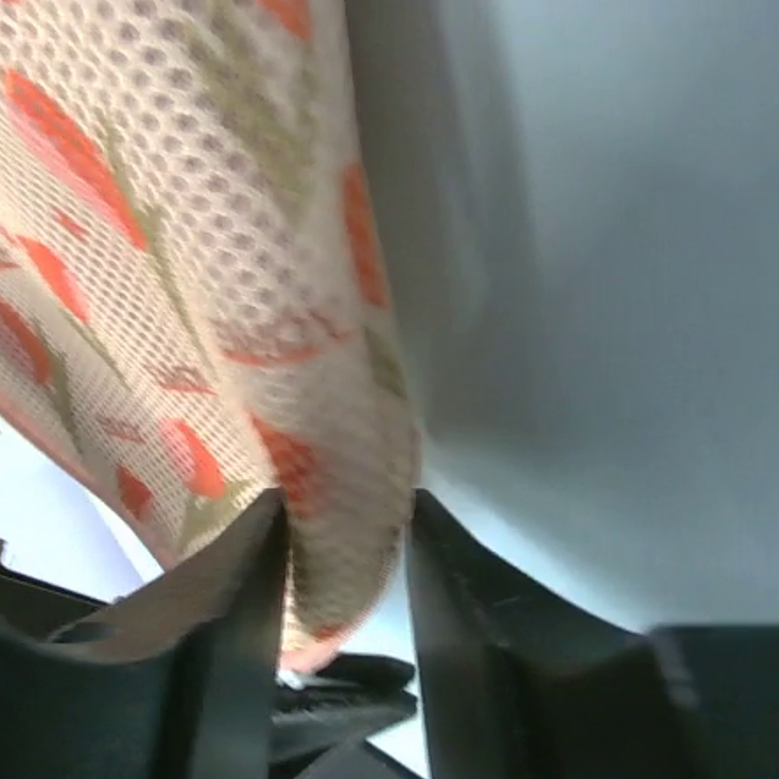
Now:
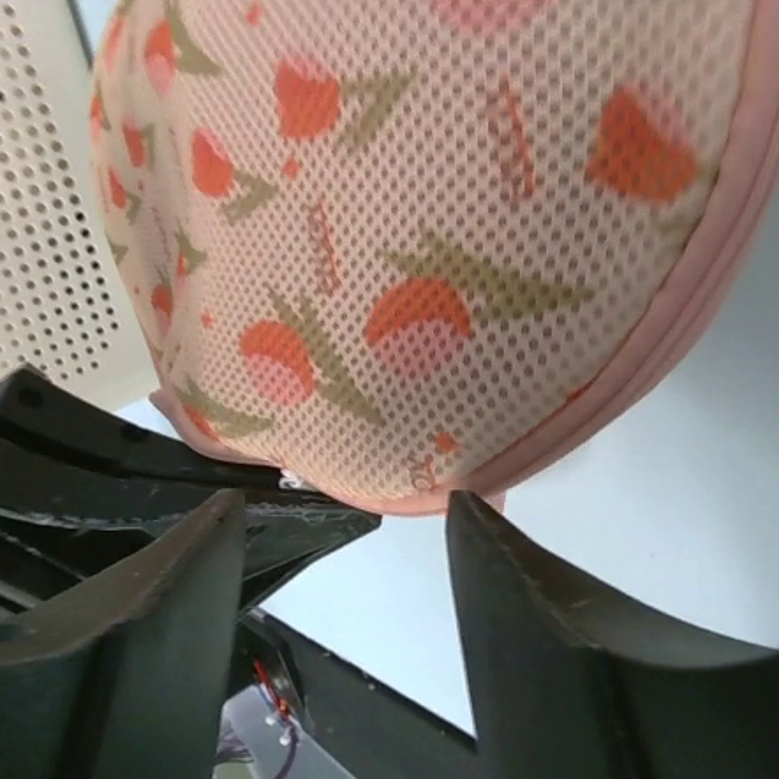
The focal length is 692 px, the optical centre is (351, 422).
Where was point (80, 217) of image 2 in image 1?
out of view
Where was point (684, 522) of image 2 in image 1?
hidden
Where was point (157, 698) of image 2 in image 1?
on the gripper
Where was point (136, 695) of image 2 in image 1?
on the gripper
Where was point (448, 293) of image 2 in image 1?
moved
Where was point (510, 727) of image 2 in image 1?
on the gripper
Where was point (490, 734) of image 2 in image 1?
on the gripper
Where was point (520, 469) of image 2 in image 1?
moved
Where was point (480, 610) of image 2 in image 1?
on the gripper
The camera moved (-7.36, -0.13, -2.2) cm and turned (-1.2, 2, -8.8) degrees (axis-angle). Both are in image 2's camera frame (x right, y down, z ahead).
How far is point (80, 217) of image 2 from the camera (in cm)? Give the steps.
Same point in image 1: out of view, so can't triangulate
Depth by eye ≈ 42.1 cm
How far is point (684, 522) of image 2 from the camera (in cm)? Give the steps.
Same point in image 1: hidden, so can't triangulate
Depth by eye ≈ 18.4 cm
